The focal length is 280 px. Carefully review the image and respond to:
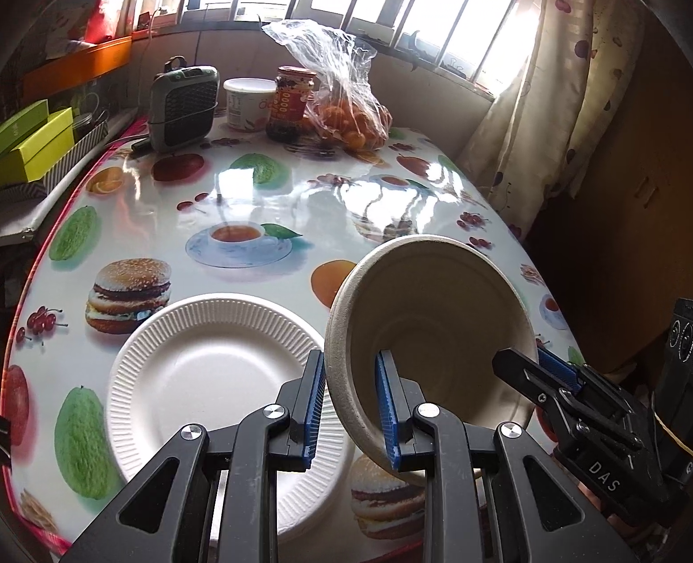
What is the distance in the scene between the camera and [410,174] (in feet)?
1.58

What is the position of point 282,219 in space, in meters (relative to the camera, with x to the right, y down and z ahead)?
(-0.072, -0.071, 0.302)

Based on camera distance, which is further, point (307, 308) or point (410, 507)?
point (307, 308)

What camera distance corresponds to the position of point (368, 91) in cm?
45.3

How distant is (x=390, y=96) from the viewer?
61.6 centimetres

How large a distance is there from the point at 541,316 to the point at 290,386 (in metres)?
0.39

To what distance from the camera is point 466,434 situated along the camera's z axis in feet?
0.21

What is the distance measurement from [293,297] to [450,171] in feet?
1.57

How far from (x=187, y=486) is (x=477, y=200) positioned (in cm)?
57.6

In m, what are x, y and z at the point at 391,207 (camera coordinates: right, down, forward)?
(0.065, -0.107, 0.382)

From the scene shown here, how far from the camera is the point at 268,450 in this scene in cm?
6.4

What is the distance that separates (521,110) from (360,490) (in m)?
0.77

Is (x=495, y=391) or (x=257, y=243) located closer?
(x=495, y=391)

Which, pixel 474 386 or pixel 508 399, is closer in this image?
pixel 508 399

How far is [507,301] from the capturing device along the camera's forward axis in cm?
15.2

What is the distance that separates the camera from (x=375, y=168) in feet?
1.48

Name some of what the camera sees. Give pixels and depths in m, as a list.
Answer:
- jar [289, 101]: 0.372 m
- beige paper bowl [439, 320]: 0.171 m
- small grey heater [182, 105]: 0.282 m
- white tub [249, 101]: 0.380 m
- white ribbed paper plate [216, 373]: 0.176 m
- round table [305, 199]: 0.336 m

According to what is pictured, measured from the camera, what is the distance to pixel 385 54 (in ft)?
1.71
